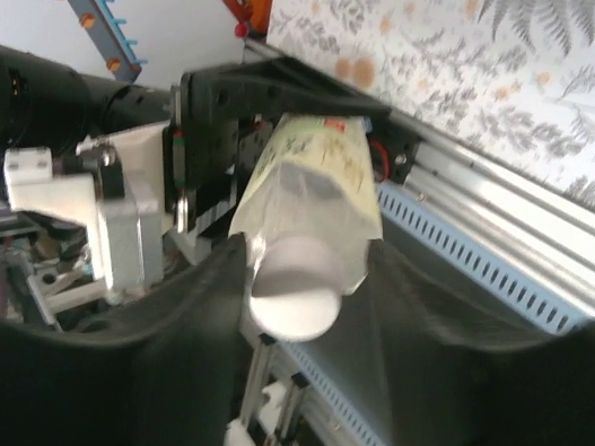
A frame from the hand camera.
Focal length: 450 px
The white cap is roughly 3 cm across.
The real-world width of the bottle is close to 6 cm.
Relative to the camera, the bottle sits at a depth of 16 cm.
